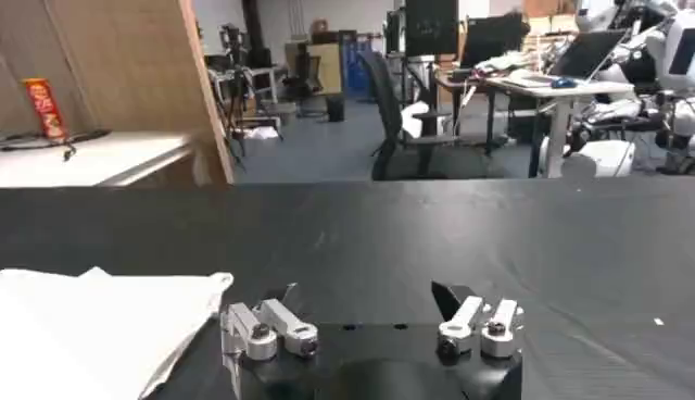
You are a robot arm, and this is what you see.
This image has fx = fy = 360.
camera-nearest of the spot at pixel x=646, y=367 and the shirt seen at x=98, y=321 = spot at pixel x=646, y=367
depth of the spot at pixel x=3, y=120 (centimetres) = 165.2
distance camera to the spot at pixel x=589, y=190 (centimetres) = 52.4
